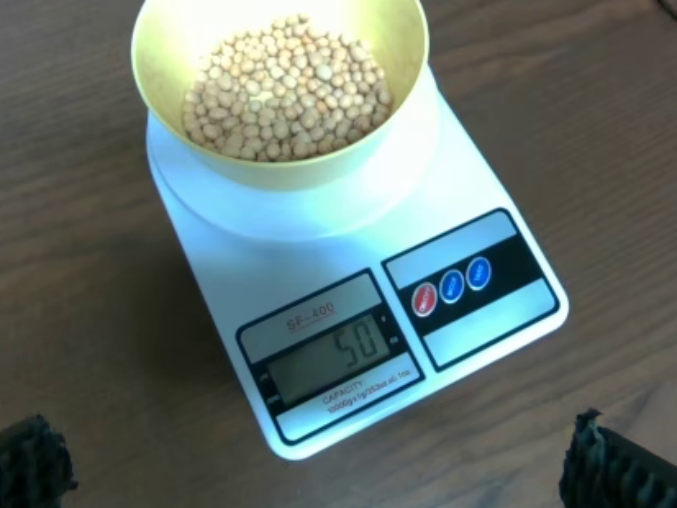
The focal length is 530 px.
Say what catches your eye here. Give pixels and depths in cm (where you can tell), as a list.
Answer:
- scale [330,354]: 23.2 cm
- bowl [402,82]

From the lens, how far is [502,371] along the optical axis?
251 millimetres

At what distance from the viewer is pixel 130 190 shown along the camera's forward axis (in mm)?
279

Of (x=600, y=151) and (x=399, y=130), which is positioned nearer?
(x=399, y=130)

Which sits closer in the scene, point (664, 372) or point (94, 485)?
point (94, 485)

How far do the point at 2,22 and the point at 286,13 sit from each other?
19.0 centimetres

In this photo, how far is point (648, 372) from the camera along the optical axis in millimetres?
253

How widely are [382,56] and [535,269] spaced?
0.401 feet

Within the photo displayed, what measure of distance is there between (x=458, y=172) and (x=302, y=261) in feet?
0.292

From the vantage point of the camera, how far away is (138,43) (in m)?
0.209

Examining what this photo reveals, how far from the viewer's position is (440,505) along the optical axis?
228mm

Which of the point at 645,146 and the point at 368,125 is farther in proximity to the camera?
the point at 645,146

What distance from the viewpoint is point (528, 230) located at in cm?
25.7

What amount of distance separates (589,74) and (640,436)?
203 mm

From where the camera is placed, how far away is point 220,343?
25.1 cm

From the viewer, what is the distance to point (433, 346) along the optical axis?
238 millimetres

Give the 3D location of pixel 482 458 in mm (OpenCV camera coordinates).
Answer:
(64, 91, 236)

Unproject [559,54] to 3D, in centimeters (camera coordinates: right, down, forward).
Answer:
(13.1, -11.8, 32.3)
